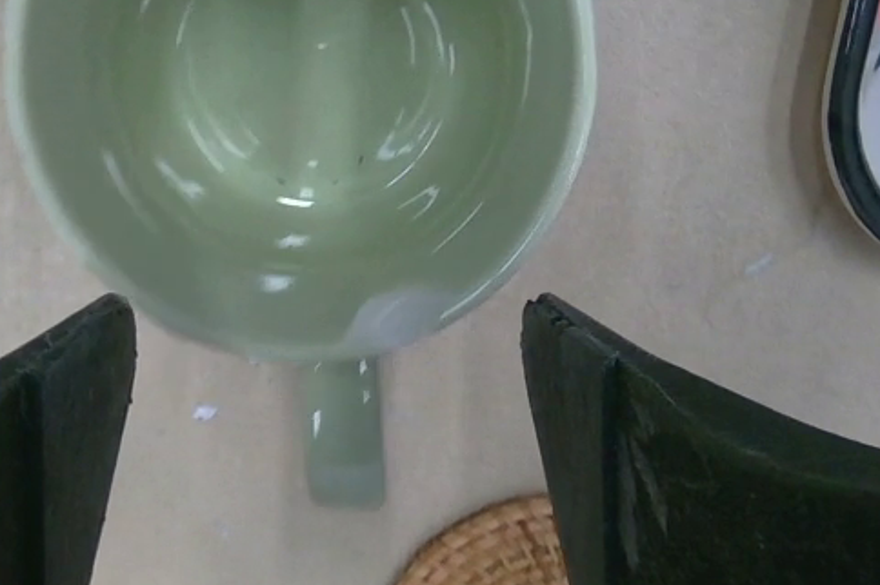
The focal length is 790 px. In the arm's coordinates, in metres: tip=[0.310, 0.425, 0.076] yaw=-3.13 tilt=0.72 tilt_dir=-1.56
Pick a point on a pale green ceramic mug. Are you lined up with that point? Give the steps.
Pale green ceramic mug: at (302, 24)
Where the gripper would land if it went straight down: (328, 309)
Gap right in the image ≈ -0.007 m
Gap up in the image ≈ 0.057 m
Image right, in the arm's axes = (cos(yaw), sin(yaw)) = (cos(-3.13), sin(-3.13)) = (-1.000, -0.012)
Image up, in the arm's axes = (-sin(yaw), cos(yaw)) = (0.012, -1.000)
Move = gap right · image right + gap up · image up = -0.007 · (-1.000, -0.012) + 0.057 · (0.012, -1.000) = (0.008, -0.057) m
New position = tip + move = (0.310, 0.425) + (0.008, -0.057) = (0.318, 0.368) m
Distance to move = √(0.008² + (-0.057)²) = 0.058 m
Lined up (within 0.02 m)? 0.058 ≥ 0.02, so no
